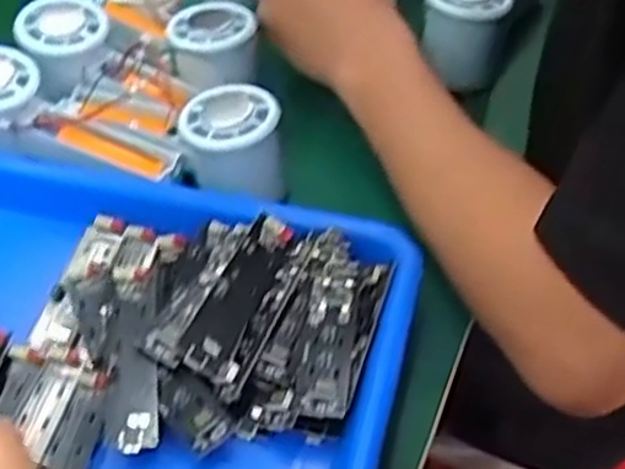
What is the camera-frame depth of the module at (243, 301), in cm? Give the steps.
Edges: (268, 216), (205, 381)
Physical size across the view ≈ 8.6 cm
Size in pixels = √((268 - 205)² + (381 - 216)²) = 177 px
Focal length ≈ 810 px
Depth = focal length · physical size / size in pixels = 810 · 8.6 / 177 = 39.4 cm
